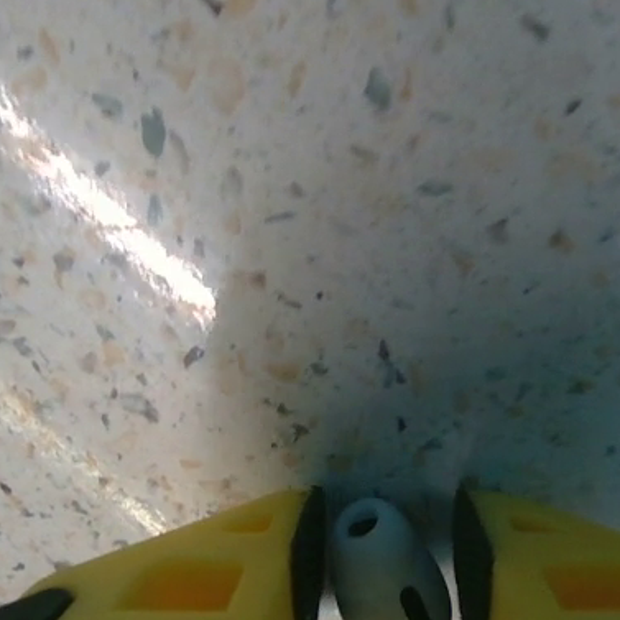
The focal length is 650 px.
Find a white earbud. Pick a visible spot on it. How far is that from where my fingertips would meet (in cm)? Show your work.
Where the fingertips would meet: at (388, 520), depth: about 9.3 cm
White earbud: at (388, 586), depth: about 8.3 cm
Forward = object depth - fingertip depth = 8.3 - 9.3 = -1.0 cm
Right of the fingertips: about 0.0 cm
Down from the fingertips: about 0.5 cm
Straight-line distance = sqrt(forward^2 + right^2 + down^2) = sqrt((-1.0)^2 + 0.0^2 + 0.5^2) = 1.1 cm
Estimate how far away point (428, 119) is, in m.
0.072
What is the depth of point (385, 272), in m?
0.079
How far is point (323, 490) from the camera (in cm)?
9.2
